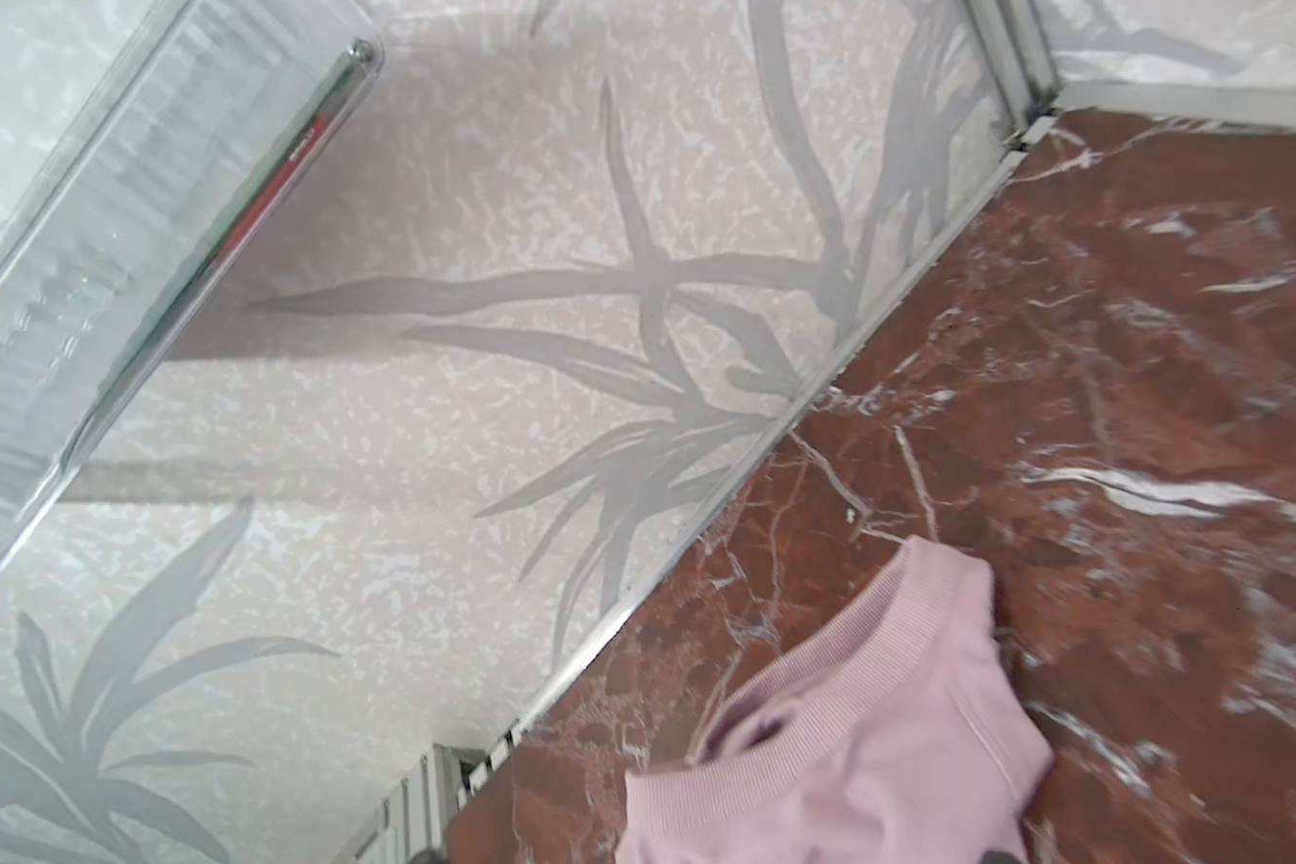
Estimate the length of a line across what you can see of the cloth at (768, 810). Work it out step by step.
Actual span ≈ 17.4 cm
Edge pixels: (626, 810), (1020, 810)
Apparent span = 1020 - 626 = 394 px
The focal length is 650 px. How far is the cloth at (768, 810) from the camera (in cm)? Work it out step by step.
Distance from the camera = focal length · actual span / apparent span = 650 · 17.4 / 394 = 28.7 cm
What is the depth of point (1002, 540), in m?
0.34
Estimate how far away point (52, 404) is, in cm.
37.8
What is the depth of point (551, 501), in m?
0.54
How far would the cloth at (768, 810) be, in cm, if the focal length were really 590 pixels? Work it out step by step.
Distance from the camera = focal length · actual span / apparent span = 590 · 17.4 / 394 = 26.1 cm
